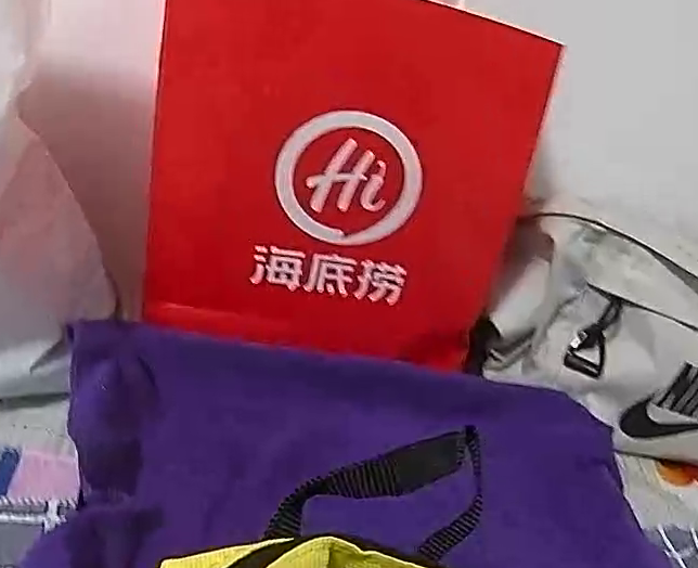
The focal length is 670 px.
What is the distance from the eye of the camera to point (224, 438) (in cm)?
38.6

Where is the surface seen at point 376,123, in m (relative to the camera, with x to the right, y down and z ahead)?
(0.018, -0.094, 0.379)

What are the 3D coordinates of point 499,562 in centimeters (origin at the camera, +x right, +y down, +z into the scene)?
(9.3, 15.5, 36.0)

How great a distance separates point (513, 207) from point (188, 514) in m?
0.273

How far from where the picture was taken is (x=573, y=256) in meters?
0.467

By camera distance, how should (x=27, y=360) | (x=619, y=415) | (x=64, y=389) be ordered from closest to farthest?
(x=27, y=360)
(x=64, y=389)
(x=619, y=415)

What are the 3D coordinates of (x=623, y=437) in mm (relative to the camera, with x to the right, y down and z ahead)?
(223, 106, 495)

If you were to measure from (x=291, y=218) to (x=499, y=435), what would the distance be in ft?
0.673

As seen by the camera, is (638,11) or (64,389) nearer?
(64,389)

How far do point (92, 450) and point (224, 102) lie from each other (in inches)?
7.97

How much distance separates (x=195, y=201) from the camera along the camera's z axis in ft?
1.278

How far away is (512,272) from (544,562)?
0.217 meters

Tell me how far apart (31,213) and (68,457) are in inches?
5.56

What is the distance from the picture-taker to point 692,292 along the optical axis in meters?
0.476

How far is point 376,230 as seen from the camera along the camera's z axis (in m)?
0.412

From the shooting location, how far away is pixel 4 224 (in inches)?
11.81

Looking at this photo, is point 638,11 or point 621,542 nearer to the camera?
point 621,542

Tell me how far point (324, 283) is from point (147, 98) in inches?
7.36

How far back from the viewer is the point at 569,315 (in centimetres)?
48.3

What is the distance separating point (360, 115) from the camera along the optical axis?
37.6cm

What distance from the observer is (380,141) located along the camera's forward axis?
1.264 feet

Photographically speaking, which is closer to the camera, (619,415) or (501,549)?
(501,549)

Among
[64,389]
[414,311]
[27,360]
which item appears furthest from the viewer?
[414,311]
